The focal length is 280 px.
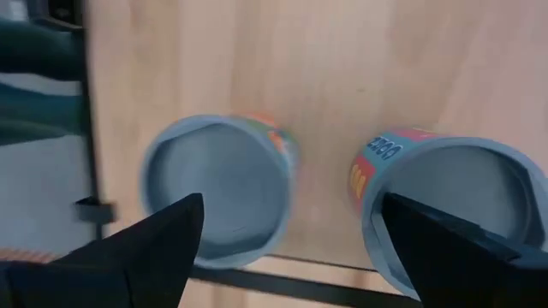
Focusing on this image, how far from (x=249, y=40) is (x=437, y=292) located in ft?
0.884

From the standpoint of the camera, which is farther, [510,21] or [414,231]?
[510,21]

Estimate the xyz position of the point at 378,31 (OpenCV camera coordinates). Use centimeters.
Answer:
(9.8, -11.5, 25.6)

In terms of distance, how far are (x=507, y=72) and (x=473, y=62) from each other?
0.102 ft

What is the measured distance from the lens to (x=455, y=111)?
0.842ft

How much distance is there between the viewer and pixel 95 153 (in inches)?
13.41

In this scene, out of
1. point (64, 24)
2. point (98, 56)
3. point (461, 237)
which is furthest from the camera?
point (98, 56)

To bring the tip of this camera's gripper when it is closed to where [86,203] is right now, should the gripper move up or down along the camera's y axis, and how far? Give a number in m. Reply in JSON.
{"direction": "down", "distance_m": 0.041}

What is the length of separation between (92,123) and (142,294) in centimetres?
33.6

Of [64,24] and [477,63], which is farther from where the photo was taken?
[64,24]

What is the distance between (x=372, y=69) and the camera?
10.35 inches

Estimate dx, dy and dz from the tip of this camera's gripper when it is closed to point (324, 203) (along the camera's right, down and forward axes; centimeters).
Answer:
(4.4, 3.2, 18.7)

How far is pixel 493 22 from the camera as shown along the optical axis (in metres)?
0.240

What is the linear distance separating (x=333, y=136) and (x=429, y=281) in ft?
0.682

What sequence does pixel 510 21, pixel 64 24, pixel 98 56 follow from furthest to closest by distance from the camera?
pixel 98 56 > pixel 64 24 > pixel 510 21

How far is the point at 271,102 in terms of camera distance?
290 mm

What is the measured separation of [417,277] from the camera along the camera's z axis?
0.289 ft

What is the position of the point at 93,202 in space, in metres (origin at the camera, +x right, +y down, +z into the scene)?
(-0.227, 0.059, 0.351)

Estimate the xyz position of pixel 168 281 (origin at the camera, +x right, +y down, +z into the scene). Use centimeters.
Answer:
(-2.9, 3.5, 7.6)

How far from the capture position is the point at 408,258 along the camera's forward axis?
0.093m

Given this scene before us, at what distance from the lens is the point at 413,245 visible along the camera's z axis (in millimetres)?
89

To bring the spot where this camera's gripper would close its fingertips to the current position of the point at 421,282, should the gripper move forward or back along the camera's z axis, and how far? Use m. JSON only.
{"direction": "back", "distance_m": 0.024}

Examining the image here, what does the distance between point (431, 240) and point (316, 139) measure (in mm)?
208

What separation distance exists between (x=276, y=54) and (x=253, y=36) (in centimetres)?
3.1

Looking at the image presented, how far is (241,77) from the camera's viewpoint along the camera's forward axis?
0.968ft

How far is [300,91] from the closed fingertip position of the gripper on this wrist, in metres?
0.192

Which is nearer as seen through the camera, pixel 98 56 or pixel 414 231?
pixel 414 231
